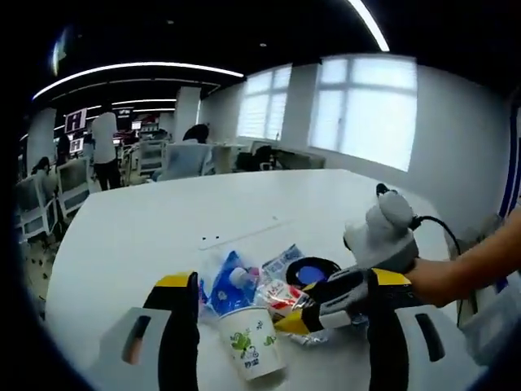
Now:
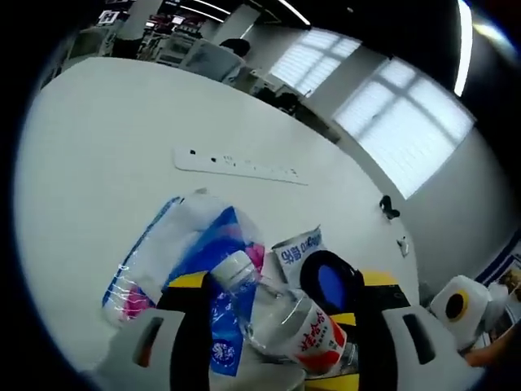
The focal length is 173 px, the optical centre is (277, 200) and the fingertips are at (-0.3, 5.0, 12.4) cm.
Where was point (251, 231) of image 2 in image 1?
[249, 261]
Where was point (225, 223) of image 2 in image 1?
[230, 260]
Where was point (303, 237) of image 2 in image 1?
[281, 255]
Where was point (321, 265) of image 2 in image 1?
[302, 266]
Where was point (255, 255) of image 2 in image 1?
[253, 273]
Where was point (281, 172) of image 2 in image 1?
[271, 220]
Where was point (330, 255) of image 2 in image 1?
[310, 259]
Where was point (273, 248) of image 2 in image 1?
[263, 267]
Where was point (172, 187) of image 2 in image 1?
[201, 259]
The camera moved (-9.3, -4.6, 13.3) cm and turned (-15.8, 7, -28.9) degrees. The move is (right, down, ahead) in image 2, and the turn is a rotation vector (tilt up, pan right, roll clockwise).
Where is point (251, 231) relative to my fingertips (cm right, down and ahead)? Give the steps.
Same point in image 1: (249, 261)
Lens distortion: too large to triangulate
Depth by eye: about 18.5 cm
Right of the camera = (x - centre x) * depth / focal length = (251 - 277) * 18.5 / 173 = -2.8 cm
Down from the camera = (y - centre y) * depth / focal length = (231 - 200) * 18.5 / 173 = 3.3 cm
Offset = (right, down, depth) - fingertips = (-2.8, 3.3, 18.5) - (-0.3, 5.0, 12.4) = (-2.5, -1.7, 6.1) cm
Is that point where the fingertips would close? no
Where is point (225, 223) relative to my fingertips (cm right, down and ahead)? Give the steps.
Same point in image 1: (230, 260)
Lens distortion: too large to triangulate
Depth by eye: about 13.6 cm
Right of the camera: about -4.3 cm
Down from the camera: about 1.9 cm
Offset = (right, down, depth) - fingertips = (-4.3, 1.9, 13.6) - (-0.3, 5.0, 12.4) = (-4.0, -3.1, 1.2) cm
Is that point where the fingertips would close? no
